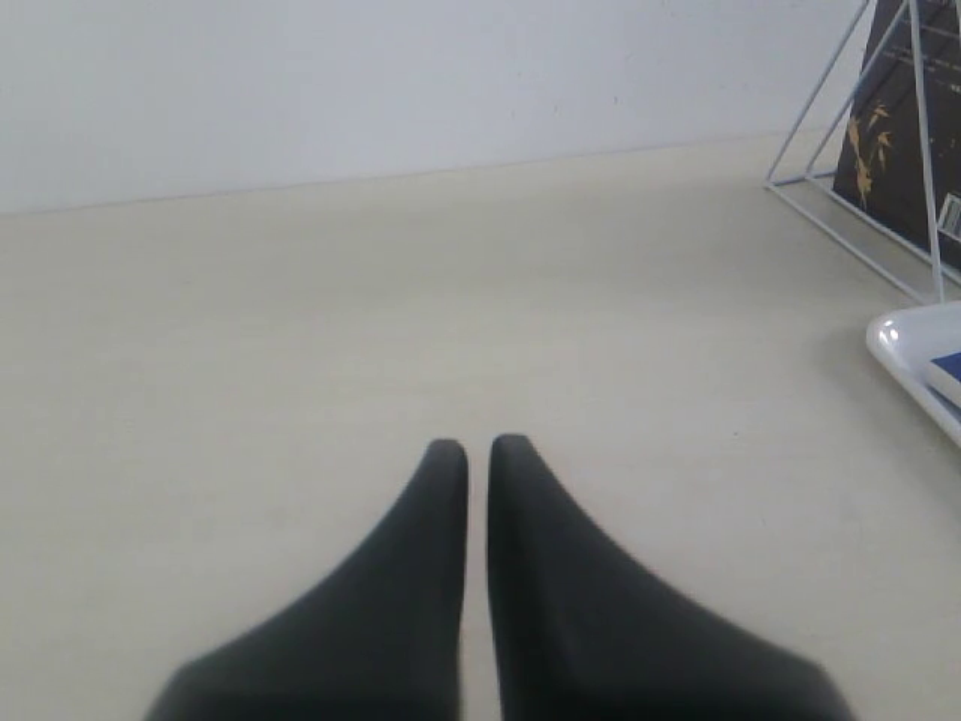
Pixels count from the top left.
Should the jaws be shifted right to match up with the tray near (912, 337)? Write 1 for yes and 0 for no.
1
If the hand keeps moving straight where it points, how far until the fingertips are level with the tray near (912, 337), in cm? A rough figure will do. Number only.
28
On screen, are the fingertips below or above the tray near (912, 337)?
below
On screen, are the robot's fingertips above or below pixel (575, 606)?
above
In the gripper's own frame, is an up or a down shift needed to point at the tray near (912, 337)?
down
